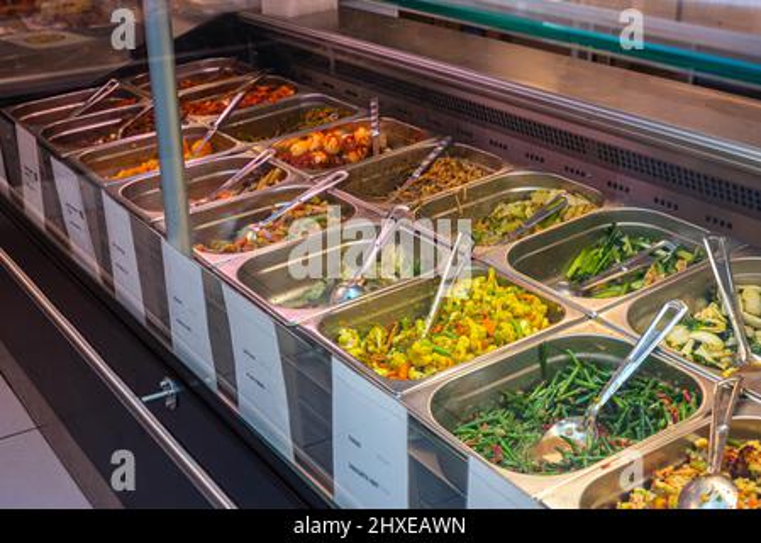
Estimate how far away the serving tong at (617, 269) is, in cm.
177.1
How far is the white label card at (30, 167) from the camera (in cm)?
249.6
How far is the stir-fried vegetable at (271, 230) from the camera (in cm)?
194.5
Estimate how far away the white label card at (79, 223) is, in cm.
227.7
